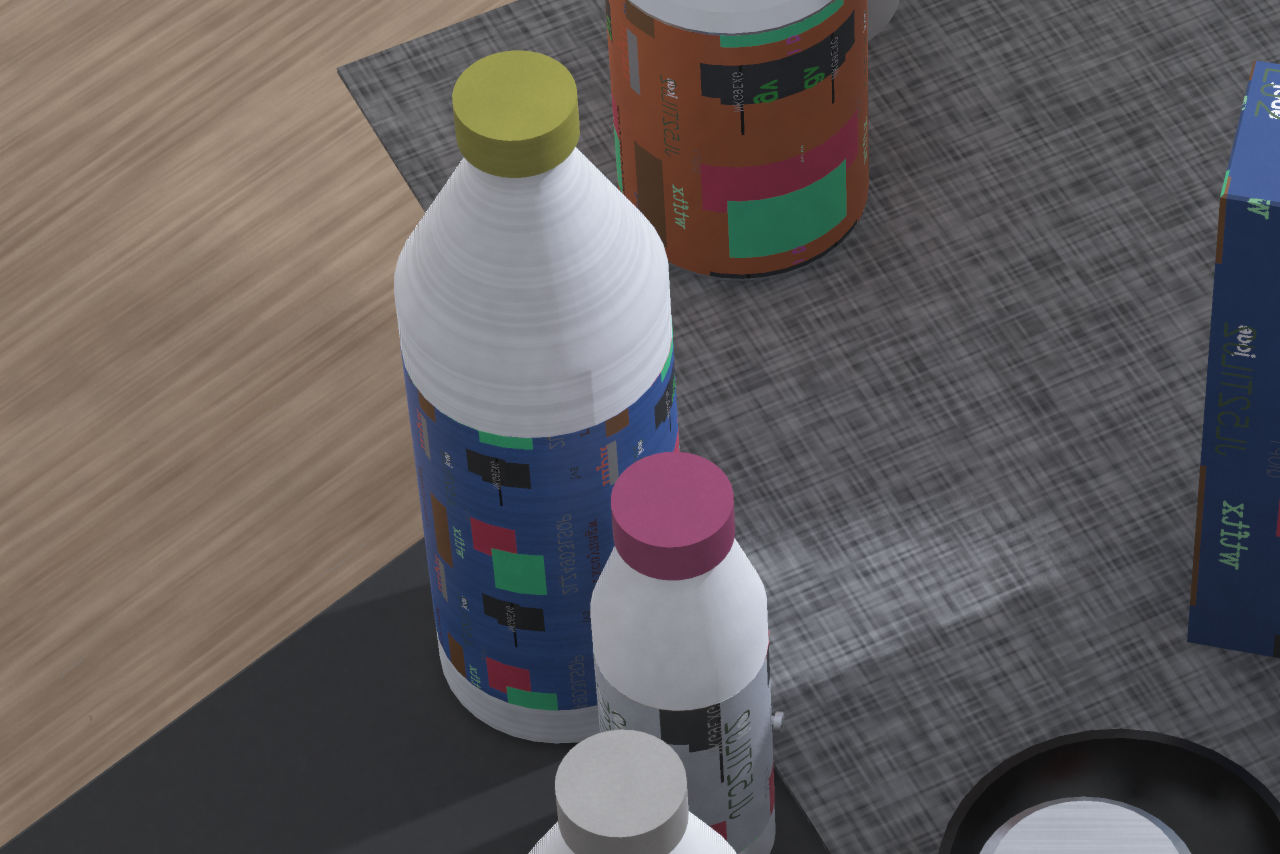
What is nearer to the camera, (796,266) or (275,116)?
(796,266)

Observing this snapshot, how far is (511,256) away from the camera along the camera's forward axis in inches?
45.25

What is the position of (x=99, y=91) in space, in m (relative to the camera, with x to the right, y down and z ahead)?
(-0.265, -0.165, 2.326)

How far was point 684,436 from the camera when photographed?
1.345m

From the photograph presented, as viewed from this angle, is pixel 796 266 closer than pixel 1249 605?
No

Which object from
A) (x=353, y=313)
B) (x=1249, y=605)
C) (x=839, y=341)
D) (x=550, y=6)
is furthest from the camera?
(x=353, y=313)

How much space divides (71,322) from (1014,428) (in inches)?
37.99

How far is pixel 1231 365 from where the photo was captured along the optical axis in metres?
1.198

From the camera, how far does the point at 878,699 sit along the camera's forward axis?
1.282 m

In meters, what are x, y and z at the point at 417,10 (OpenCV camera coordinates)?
(-0.111, -0.207, 2.353)

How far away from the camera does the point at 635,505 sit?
115.3 cm

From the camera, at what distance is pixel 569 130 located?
1.133 meters

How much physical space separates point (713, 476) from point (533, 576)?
0.083 metres

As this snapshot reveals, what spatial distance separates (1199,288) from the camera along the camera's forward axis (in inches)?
54.02

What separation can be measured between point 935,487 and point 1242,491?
0.120 meters

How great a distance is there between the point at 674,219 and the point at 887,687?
163mm

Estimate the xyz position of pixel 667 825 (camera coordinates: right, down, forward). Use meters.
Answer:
(0.006, 0.090, 1.070)

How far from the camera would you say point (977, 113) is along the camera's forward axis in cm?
142.1

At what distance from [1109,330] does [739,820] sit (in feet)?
0.716

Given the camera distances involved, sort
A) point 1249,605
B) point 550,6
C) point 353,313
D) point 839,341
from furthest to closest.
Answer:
point 353,313
point 550,6
point 839,341
point 1249,605

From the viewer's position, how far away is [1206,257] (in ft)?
4.527

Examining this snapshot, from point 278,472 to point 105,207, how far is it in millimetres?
191
